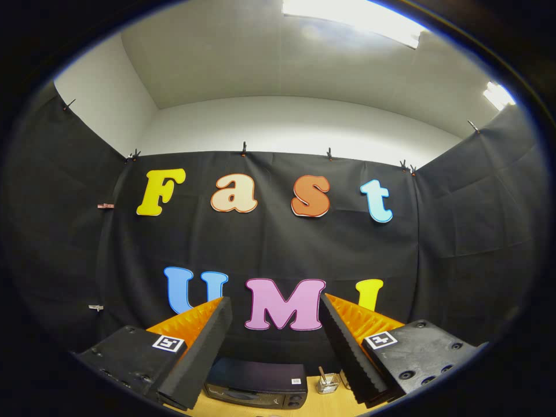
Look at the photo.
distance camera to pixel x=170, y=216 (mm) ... 829
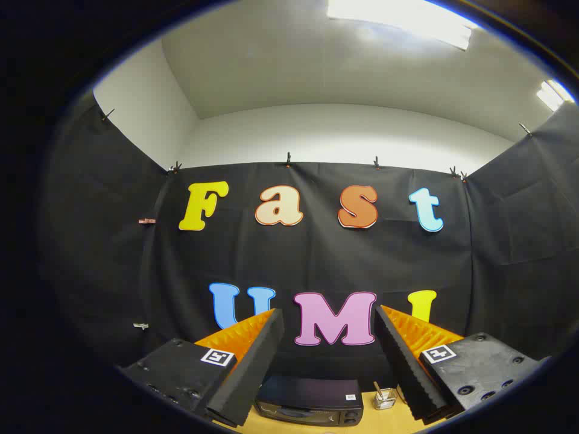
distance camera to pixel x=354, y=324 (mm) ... 635
